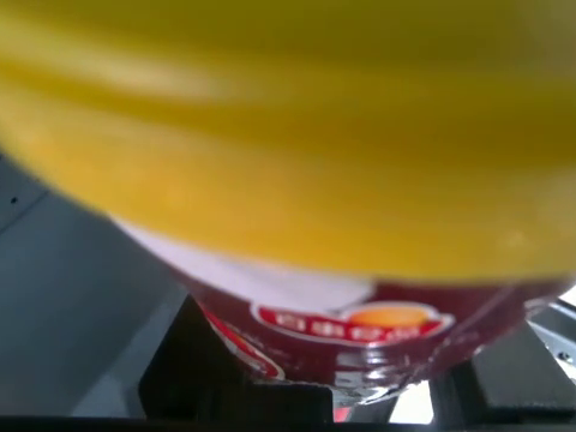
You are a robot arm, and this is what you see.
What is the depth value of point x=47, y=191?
14.0 inches
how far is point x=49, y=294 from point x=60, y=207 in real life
3.2 inches
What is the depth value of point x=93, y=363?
11.2 inches
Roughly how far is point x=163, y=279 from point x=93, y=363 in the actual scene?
2.9 inches
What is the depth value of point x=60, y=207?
13.8 inches
